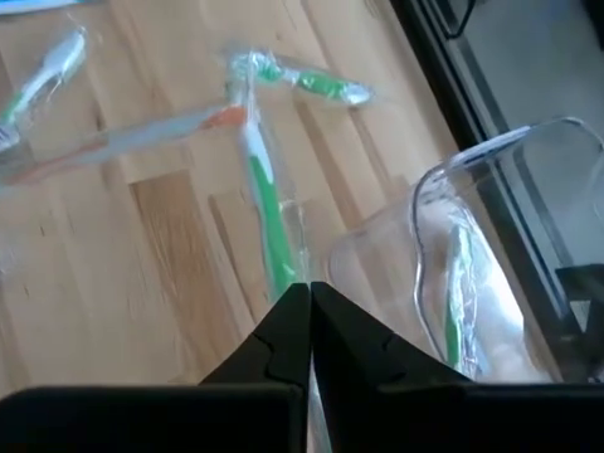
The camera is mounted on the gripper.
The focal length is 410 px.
### Depth difference? the point at column 556, row 374 vs. the point at column 203, row 198. A rough figure will do.
75 millimeters

### checking depth order, the point at column 4, row 167 or the green toothbrush at pixel column 453, row 296 nearer the camera?
the point at column 4, row 167

### Depth estimate for the point at column 54, row 233, please. A rough figure will do.
217 millimeters

### Between the point at column 264, row 283 and the point at column 19, row 132, how far is it? A rough figure will do.
169 millimeters

### How far back from the lens is the point at column 264, row 283? A rough figure will do.
260 millimeters

### How far away from the viewer does the point at column 413, row 355 sit? A rough figure will do.
68 millimeters

### How far does the point at column 19, row 132 lie from the point of view of this shot? A rough figure will do.
222 millimeters

